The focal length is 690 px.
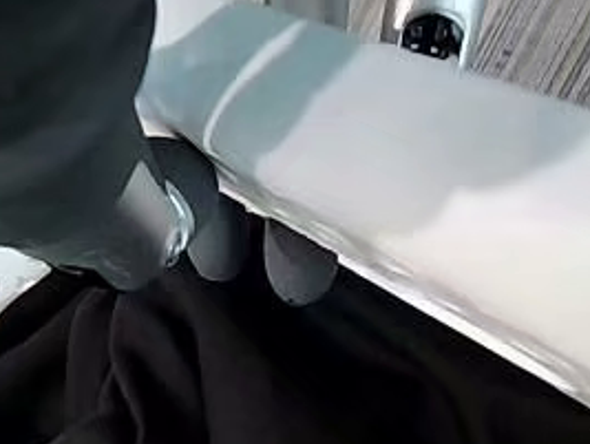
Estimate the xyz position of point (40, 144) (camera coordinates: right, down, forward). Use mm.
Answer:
(-25, -8, 68)

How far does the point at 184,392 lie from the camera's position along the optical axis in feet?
0.493

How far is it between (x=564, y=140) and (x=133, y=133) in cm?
5.0

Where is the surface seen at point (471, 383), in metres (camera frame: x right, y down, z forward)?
(0.035, 0.032, 0.142)

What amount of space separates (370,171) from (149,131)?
0.039 metres

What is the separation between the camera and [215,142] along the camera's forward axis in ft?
0.344

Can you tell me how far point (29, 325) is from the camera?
0.194m

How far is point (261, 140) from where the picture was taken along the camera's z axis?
10.1 centimetres

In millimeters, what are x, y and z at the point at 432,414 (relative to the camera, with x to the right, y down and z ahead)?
(28, 40, 146)

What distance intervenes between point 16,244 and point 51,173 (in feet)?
0.061

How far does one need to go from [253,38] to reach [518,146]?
0.136 ft

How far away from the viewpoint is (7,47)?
0.056m

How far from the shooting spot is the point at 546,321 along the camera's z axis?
0.081m

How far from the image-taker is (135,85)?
0.245ft

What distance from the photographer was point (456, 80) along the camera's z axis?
0.092m

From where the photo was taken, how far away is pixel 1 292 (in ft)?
0.627
